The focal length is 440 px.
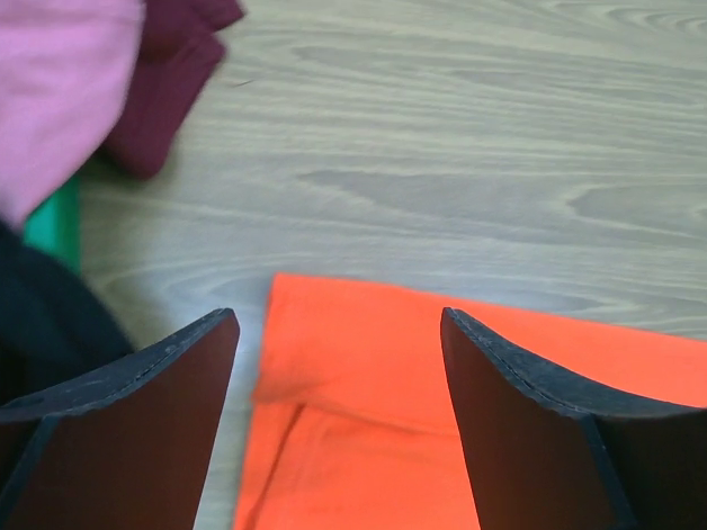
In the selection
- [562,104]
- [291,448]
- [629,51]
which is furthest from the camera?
[629,51]

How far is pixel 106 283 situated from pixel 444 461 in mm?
216

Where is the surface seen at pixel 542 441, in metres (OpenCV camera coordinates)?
(0.031, 0.029, 0.072)

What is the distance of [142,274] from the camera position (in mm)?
250

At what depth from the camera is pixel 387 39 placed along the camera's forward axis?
0.317 metres

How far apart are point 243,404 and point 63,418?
0.612ft

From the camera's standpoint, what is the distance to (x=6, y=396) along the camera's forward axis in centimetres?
15.6

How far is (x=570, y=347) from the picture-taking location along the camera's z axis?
0.908ft

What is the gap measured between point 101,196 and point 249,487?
18.5 cm

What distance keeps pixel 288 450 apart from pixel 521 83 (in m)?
0.299

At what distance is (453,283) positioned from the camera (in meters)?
0.279

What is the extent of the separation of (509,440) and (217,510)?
19.5 centimetres

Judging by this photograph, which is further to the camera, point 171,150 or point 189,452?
point 171,150

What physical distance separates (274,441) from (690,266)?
0.308m

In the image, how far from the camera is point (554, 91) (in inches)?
12.98

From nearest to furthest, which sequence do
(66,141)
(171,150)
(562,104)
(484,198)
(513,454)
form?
(513,454) → (66,141) → (171,150) → (484,198) → (562,104)

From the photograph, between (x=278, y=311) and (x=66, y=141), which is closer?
(x=66, y=141)

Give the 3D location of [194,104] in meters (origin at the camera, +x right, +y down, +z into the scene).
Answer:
(-0.102, -0.103, 0.281)

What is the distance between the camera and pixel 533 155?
31.2 centimetres

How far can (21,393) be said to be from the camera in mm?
161

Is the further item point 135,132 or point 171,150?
point 171,150

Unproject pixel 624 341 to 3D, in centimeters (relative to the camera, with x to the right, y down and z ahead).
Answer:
(17.7, 5.0, 28.4)

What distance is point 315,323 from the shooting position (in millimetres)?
256
